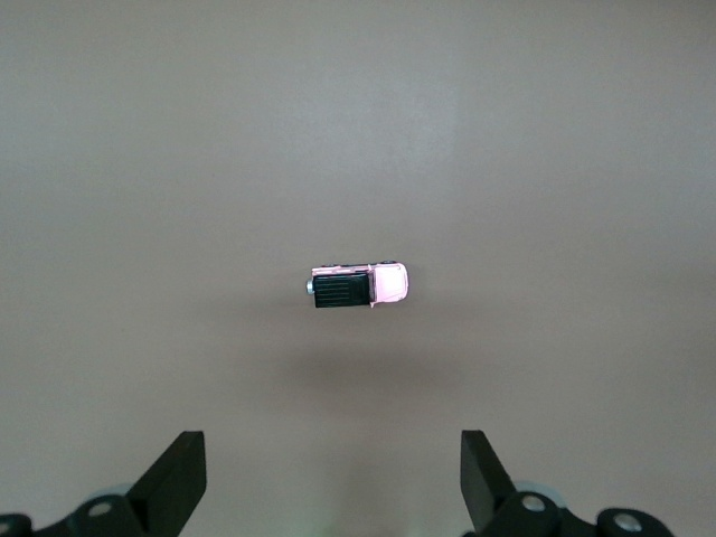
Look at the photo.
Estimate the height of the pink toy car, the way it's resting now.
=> 1.8 in
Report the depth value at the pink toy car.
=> 21.9 in
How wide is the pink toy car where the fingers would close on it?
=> 2.0 in
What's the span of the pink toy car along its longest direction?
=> 5.1 in
